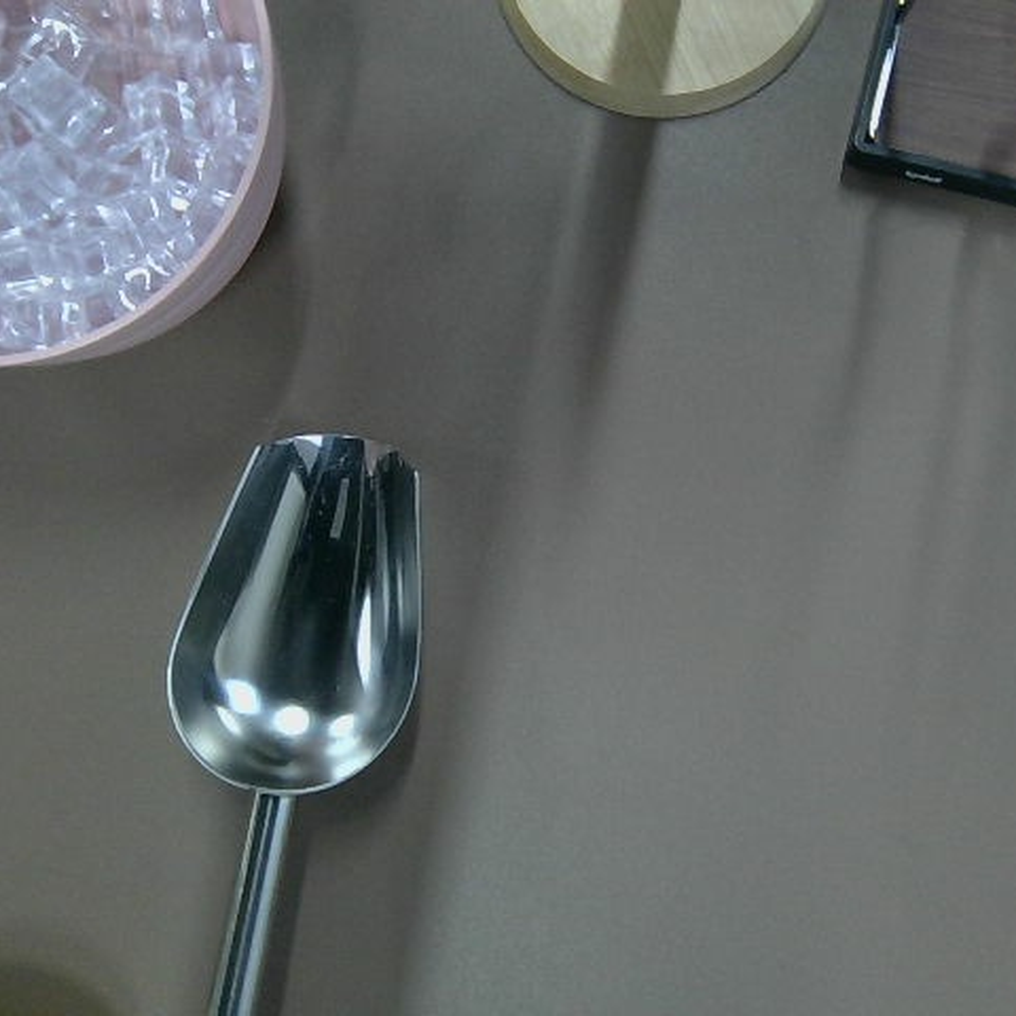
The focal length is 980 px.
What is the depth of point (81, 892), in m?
0.423
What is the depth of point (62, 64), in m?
0.389
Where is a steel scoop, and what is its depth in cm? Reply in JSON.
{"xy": [301, 623], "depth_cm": 39.8}
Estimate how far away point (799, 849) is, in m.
0.419
